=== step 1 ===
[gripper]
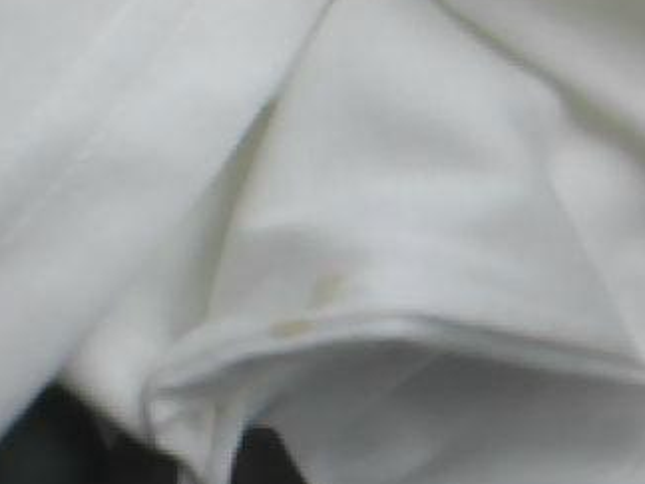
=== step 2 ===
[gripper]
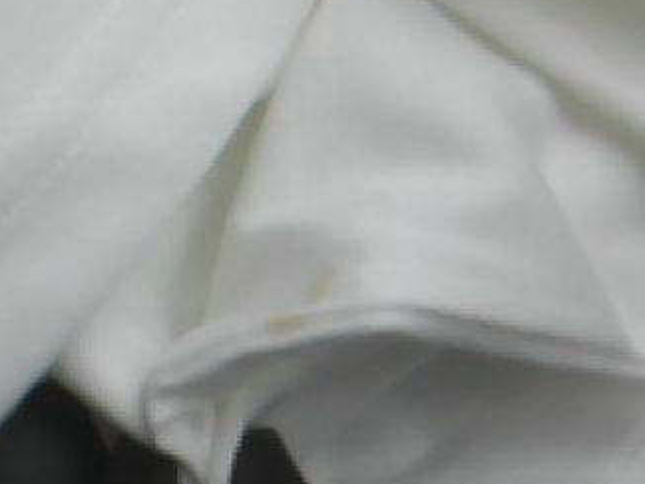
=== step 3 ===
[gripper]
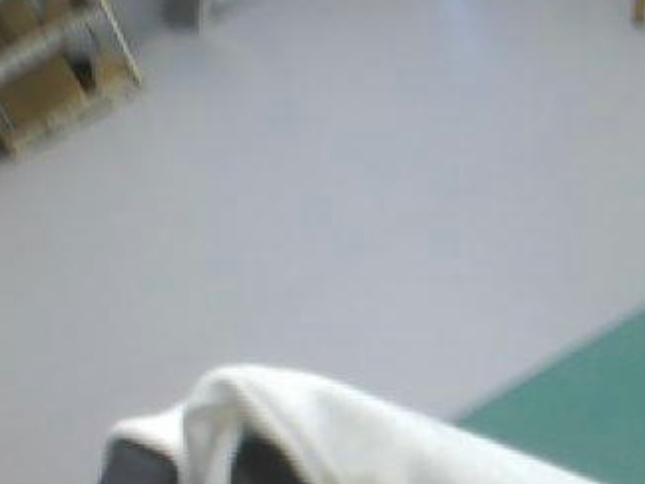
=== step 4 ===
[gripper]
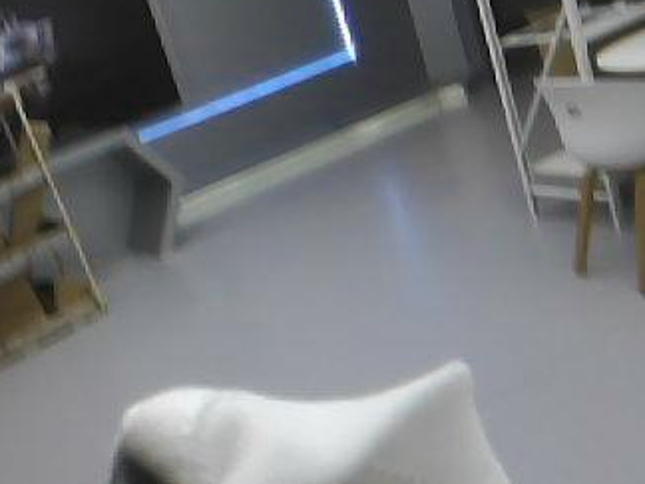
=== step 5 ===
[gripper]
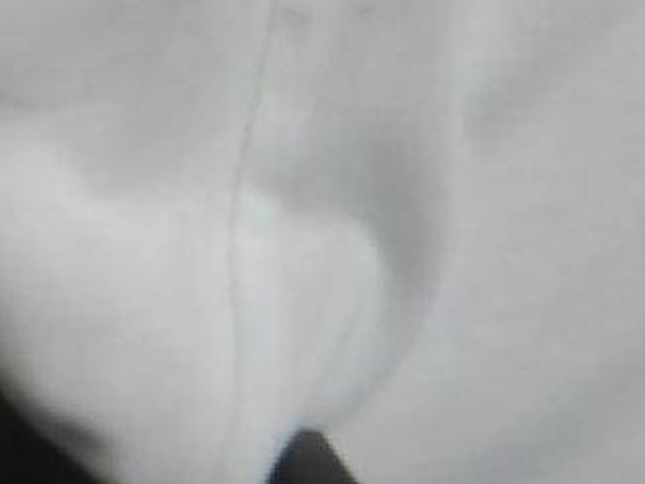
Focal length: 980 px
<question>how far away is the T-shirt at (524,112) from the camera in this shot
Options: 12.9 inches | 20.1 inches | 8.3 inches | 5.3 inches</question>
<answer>5.3 inches</answer>
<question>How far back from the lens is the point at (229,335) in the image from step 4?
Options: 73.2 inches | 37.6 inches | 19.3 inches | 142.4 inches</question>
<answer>142.4 inches</answer>
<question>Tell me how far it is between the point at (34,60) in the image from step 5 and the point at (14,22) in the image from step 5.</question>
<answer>0.2 inches</answer>
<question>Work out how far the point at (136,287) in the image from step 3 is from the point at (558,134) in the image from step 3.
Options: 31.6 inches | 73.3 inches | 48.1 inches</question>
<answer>48.1 inches</answer>
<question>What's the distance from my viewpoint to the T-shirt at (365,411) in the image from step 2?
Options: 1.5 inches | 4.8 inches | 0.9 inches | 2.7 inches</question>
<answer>4.8 inches</answer>
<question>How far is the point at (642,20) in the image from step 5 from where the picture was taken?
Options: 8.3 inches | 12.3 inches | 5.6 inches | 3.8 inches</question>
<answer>5.6 inches</answer>
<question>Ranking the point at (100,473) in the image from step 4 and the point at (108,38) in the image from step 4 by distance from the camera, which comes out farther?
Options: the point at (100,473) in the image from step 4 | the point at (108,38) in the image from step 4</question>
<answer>the point at (108,38) in the image from step 4</answer>
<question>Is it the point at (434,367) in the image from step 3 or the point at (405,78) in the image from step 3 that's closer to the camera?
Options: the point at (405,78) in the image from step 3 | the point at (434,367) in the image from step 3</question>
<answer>the point at (434,367) in the image from step 3</answer>
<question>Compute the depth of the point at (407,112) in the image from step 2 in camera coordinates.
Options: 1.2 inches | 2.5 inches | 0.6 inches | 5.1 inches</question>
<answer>5.1 inches</answer>
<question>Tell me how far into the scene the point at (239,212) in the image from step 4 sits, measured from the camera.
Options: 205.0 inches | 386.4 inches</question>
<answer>205.0 inches</answer>
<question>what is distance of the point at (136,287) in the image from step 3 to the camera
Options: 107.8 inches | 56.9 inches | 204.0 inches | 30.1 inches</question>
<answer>107.8 inches</answer>
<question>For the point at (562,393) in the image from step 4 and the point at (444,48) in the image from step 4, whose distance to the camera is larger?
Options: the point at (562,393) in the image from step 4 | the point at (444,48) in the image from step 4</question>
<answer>the point at (444,48) in the image from step 4</answer>
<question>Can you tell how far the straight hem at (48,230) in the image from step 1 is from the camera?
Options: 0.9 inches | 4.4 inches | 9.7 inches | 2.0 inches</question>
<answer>4.4 inches</answer>
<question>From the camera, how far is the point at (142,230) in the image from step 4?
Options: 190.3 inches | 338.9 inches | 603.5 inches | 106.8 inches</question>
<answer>190.3 inches</answer>
